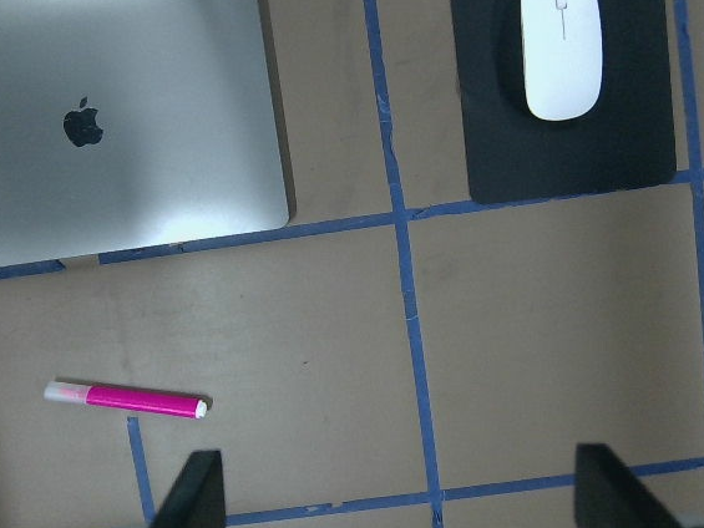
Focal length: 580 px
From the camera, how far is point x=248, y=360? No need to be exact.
Around 49 cm
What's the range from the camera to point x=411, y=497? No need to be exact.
Around 50 cm
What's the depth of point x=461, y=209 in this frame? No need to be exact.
Around 47 cm
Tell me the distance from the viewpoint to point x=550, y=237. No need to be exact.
Around 47 cm
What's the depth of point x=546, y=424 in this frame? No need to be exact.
Around 49 cm
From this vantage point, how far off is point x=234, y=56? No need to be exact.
Around 45 cm
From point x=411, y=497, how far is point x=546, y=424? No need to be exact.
Around 13 cm
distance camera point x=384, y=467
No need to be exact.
Around 50 cm
